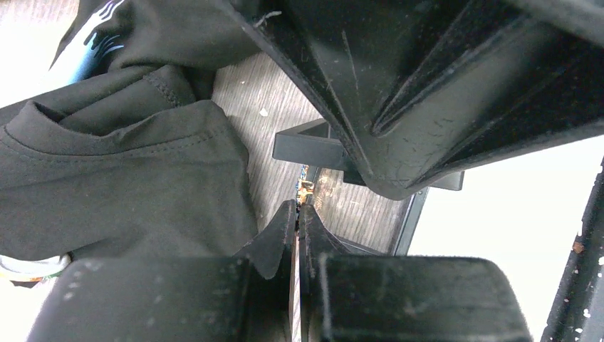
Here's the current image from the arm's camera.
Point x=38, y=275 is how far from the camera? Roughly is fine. About 196 mm.
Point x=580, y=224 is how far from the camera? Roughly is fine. About 156 mm.
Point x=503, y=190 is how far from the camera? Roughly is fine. About 167 mm.
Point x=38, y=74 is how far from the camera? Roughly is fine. About 285 mm.
